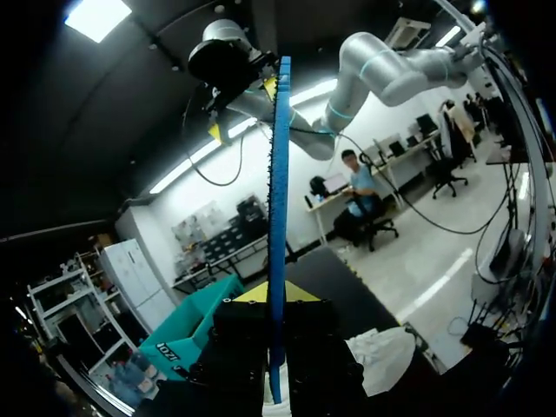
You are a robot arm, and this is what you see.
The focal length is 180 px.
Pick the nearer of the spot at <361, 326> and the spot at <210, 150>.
The spot at <361, 326>.

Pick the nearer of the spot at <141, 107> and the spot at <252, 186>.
The spot at <141, 107>.

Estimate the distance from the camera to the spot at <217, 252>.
2.92 m.

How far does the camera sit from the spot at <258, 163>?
3.19 m.

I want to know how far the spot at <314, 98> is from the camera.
3.03 m.

